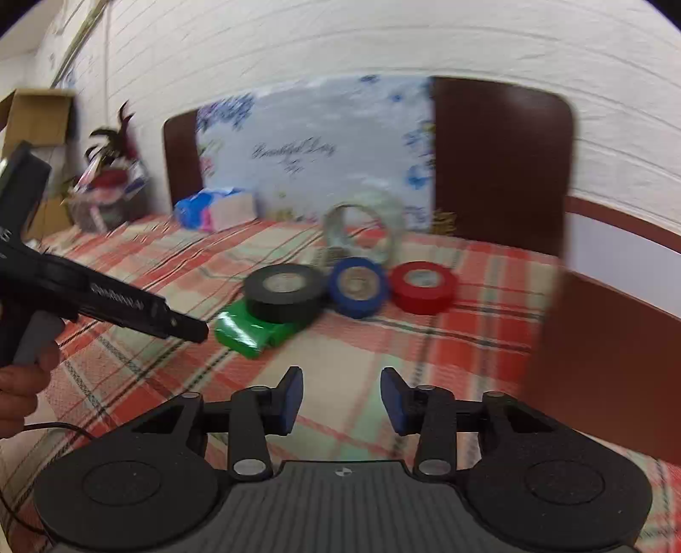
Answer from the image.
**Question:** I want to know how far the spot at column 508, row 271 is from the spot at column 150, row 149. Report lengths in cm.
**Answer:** 88.3

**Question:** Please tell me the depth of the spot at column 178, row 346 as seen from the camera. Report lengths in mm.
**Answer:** 253

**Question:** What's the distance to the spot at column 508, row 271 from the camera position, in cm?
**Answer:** 33.8

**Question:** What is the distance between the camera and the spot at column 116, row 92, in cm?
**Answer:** 63.5

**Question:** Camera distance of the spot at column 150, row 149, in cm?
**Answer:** 67.2

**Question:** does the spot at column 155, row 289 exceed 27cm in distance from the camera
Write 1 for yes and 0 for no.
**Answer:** 1

